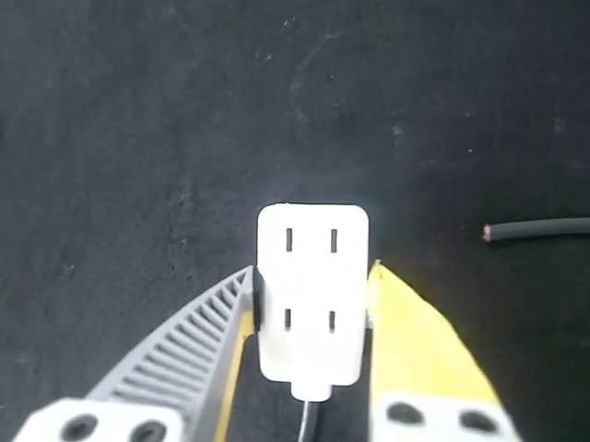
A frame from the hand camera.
- depth check: the point at [199, 340] beyond the point at [578, 85]? Answer yes or no.
- no
- Can you estimate how far the point at [117, 223] is from the point at [578, 85], in inches?
- 5.6 inches
- Could you check if the point at [117, 223] is closer to the camera than 3 inches? Answer yes or no.
- no
- distance from camera to the point at [459, 203], in inches?
- 4.9 inches
- Depth of the point at [313, 241] from the viewer, in inches?
- 4.3 inches
